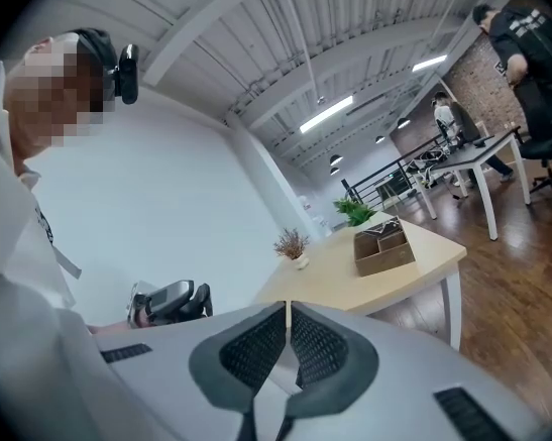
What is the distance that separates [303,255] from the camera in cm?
96.6

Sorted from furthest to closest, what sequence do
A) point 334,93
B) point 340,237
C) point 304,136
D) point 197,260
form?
point 304,136 → point 334,93 → point 340,237 → point 197,260

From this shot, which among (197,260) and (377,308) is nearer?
(377,308)

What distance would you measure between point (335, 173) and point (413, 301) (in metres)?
4.776

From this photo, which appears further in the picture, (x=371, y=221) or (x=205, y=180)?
(x=205, y=180)

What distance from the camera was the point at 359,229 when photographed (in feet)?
2.445

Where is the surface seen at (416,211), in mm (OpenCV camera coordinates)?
(2506, -189, 2112)

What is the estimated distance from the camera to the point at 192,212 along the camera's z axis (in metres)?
0.967

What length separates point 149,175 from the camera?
2.632 ft

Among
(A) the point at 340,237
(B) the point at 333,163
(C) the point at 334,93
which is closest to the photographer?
(A) the point at 340,237

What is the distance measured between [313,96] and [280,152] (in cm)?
163.9

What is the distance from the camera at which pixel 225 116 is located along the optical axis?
2.049 meters

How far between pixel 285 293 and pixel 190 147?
4.709 feet

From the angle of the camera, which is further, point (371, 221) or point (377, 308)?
point (371, 221)

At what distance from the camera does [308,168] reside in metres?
5.148

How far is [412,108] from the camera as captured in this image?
347.9cm

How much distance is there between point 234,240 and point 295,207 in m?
1.062

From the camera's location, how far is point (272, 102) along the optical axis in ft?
6.299

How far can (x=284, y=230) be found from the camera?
201.1 cm

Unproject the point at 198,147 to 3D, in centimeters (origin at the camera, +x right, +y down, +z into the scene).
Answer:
(-77.0, -71.6, 136.1)

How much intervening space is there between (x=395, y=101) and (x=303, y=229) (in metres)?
5.209

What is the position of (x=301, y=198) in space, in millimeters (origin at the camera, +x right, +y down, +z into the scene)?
(453, -405, 2724)

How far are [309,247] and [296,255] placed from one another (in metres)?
0.466
